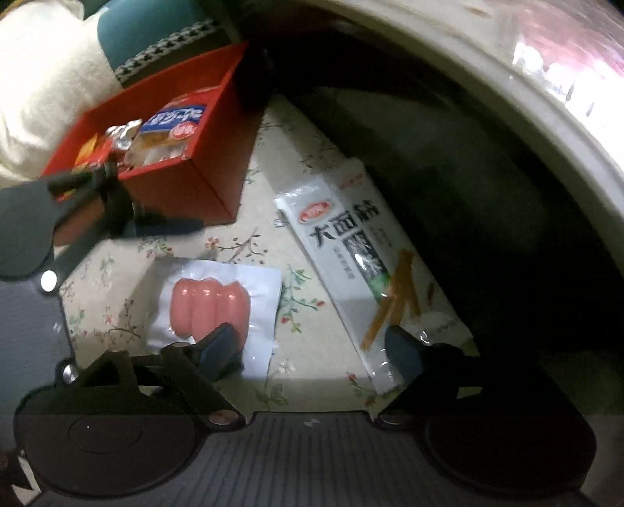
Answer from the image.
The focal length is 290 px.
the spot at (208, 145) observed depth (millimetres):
157
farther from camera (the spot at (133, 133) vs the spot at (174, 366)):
spot at (133, 133)
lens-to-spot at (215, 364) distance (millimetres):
100
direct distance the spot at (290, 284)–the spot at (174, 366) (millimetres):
105
